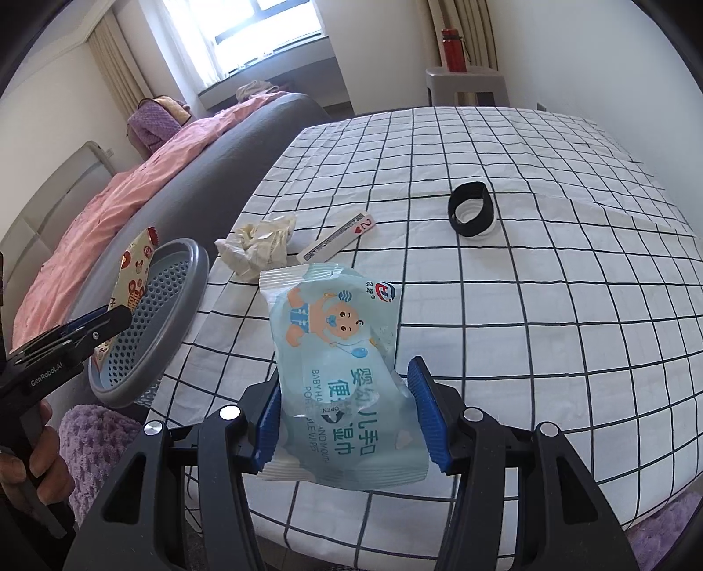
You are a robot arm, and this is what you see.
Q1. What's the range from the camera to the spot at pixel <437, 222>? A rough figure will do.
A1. The camera is 25cm from the spot at pixel <437, 222>.

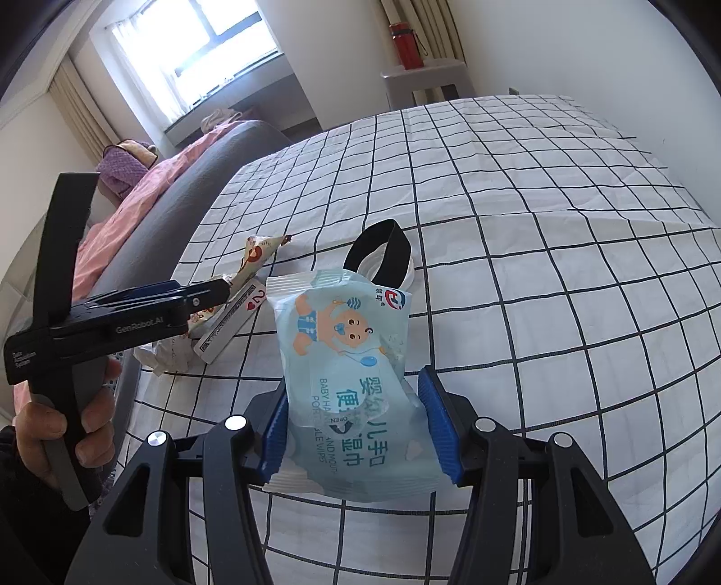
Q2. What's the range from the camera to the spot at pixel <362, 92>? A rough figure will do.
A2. The camera is 147cm from the spot at pixel <362, 92>.

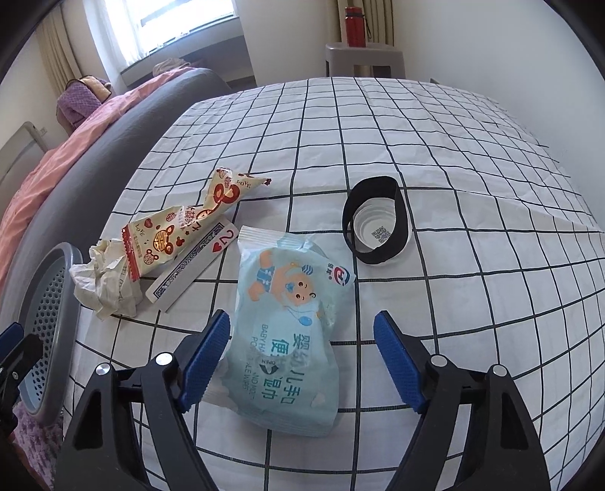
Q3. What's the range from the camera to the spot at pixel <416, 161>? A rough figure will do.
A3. The camera is 19cm from the spot at pixel <416, 161>.

